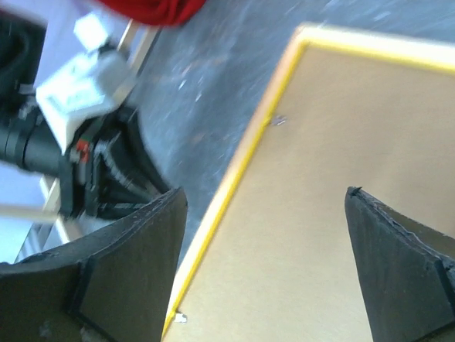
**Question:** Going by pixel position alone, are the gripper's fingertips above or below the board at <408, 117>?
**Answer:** The gripper's fingertips appear below the board at <408, 117> in the photo.

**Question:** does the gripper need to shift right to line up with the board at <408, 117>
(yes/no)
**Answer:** Yes

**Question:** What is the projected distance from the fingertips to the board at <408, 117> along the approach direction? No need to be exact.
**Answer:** Along the gripper's pointing direction, the board at <408, 117> lies ahead of the fingertips by 10 cm.

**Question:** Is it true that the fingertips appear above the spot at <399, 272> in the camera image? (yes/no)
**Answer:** Yes.

